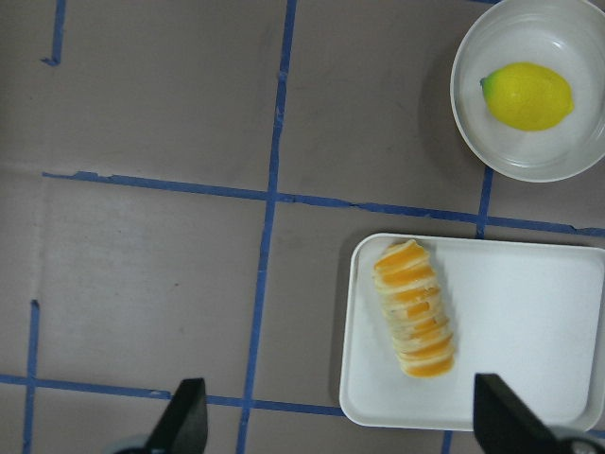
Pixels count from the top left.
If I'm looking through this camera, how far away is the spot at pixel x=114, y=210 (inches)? 18.9in or so.
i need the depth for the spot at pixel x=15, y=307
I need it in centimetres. 48.7cm, roughly.
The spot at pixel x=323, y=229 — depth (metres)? 0.490m.
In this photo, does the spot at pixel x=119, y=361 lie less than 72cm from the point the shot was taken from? Yes.
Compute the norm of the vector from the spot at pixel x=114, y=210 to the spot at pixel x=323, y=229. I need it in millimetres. Roughly 230mm.
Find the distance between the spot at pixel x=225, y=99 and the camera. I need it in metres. 0.475m or so.
